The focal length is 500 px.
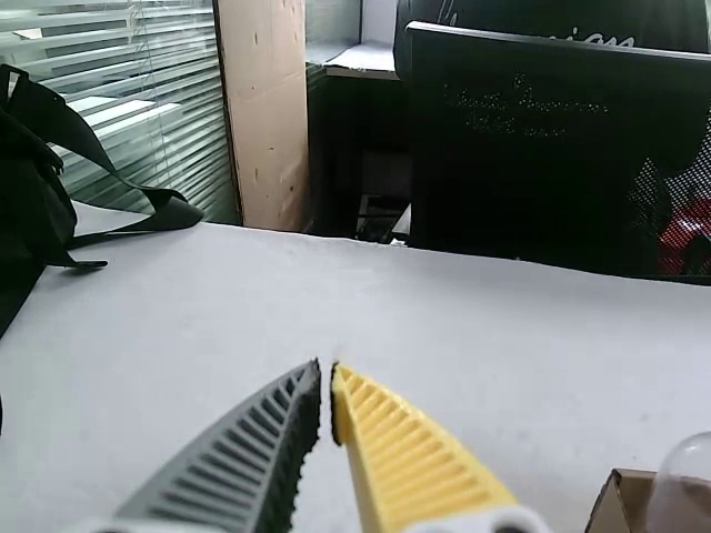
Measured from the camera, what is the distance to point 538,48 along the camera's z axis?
1.516ft

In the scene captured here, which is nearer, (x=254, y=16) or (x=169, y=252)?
(x=169, y=252)

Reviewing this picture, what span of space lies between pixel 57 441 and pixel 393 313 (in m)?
0.239

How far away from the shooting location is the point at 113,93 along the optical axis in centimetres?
72.2

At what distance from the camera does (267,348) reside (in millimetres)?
360

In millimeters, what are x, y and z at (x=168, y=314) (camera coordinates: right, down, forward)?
(-146, 36, 391)

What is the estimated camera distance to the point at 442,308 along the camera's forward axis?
1.349 feet

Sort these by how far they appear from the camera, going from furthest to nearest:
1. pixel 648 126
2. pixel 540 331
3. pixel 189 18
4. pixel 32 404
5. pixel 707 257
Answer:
1. pixel 189 18
2. pixel 707 257
3. pixel 648 126
4. pixel 540 331
5. pixel 32 404

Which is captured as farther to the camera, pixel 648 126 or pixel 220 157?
pixel 220 157

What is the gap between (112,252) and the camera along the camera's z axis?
1.539 ft

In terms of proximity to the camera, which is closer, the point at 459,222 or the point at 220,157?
the point at 459,222

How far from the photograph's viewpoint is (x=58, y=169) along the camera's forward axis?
466 millimetres

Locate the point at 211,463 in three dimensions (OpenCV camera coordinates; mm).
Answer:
(-26, 36, 91)

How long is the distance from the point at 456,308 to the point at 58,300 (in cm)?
32.0

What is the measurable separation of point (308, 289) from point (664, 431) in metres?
0.272

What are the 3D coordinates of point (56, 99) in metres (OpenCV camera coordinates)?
(-0.266, -0.150, 0.445)

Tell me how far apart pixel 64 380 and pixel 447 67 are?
0.428 m

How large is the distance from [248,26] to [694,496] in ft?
3.484

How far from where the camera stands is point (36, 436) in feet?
0.938

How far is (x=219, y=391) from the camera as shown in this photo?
1.056ft

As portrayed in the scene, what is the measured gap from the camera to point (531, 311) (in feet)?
1.347

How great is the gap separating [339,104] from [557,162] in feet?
4.251

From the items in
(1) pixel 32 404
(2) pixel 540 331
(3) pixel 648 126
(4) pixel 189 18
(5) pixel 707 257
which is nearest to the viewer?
(1) pixel 32 404
